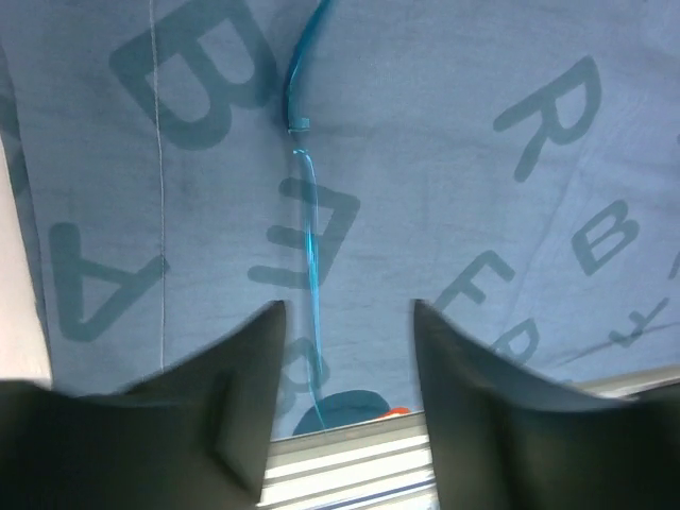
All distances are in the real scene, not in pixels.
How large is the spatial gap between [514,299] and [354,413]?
13.6 cm

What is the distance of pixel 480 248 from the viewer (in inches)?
9.85

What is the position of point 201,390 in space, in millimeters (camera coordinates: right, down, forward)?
(-25, 23, 72)

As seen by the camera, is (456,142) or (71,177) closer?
(71,177)

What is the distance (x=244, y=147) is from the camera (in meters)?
0.176

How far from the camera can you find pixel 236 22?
6.03 inches

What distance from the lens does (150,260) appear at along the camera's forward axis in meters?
0.187

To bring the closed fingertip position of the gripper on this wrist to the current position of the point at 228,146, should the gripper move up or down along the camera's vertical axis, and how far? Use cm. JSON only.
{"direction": "up", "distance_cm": 6.5}

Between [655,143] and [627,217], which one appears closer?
[655,143]

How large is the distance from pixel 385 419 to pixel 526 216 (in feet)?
0.561

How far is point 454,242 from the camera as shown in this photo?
0.241m

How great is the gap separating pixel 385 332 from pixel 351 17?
0.172 meters

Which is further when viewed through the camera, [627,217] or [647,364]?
[647,364]

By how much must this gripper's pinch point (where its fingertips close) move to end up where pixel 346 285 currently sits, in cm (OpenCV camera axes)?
(0.0, -0.3, 8.2)

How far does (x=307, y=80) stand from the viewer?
0.562 feet

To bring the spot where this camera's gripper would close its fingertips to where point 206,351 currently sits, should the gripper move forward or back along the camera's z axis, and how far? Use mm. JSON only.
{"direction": "back", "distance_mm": 51}

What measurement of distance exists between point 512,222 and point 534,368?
0.496ft

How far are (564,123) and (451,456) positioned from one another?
20.4 centimetres

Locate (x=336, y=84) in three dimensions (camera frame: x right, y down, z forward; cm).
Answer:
(-0.4, -7.3, 17.6)

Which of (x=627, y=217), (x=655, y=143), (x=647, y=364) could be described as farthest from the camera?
(x=647, y=364)

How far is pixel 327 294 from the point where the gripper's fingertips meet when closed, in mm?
82

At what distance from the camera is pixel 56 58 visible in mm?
141

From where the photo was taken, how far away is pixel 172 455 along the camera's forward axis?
56mm

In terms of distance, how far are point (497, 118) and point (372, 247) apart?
92mm

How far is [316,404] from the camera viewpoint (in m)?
0.269

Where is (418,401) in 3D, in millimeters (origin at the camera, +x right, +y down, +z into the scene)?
(52, 105, 298)

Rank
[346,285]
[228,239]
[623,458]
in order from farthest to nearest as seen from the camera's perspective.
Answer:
[346,285] > [228,239] > [623,458]
